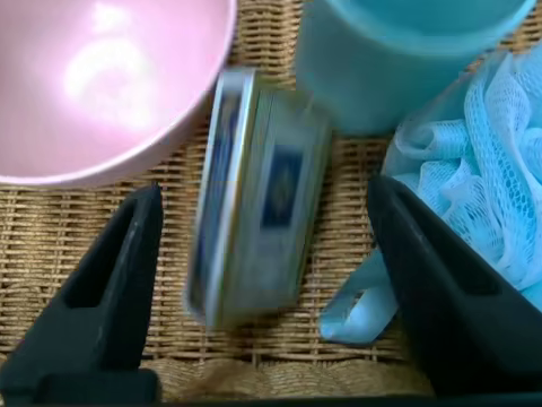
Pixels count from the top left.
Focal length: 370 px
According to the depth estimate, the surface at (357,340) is 17.2 cm from the camera.
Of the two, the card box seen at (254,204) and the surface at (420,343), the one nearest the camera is the surface at (420,343).
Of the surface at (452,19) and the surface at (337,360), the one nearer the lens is the surface at (452,19).
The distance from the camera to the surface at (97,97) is 20.6 cm.
